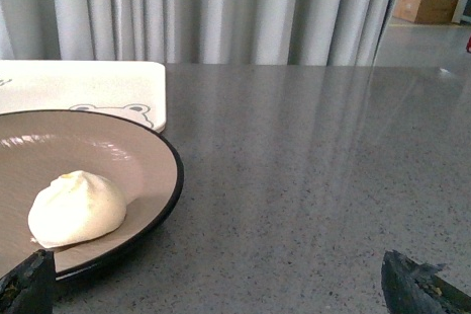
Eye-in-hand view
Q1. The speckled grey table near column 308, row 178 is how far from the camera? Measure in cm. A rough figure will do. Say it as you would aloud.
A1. thirty-eight centimetres

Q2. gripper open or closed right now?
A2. It's open, with the two dark fingertips wide apart at the bottom corners.

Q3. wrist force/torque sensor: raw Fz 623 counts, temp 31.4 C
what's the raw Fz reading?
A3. 623 counts

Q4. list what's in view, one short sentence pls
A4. A white bun in a brown dish with a dark rim, a cream rectangular board or tray, a speckled grey table, a pale curtain, a cardboard box and the dark gripper tips.

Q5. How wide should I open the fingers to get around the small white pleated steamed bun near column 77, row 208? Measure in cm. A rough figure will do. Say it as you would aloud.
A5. six centimetres

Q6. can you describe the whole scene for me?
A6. A speckled grey table fills most of the view, with its right side clear. On the left, a white bun sits in a round brown dish with a dark rim, and a cream board or tray with a bear-like line drawing lies behind it. A pale pleated curtain hangs past the far edge, and a cardboard box is in the background at the top right.

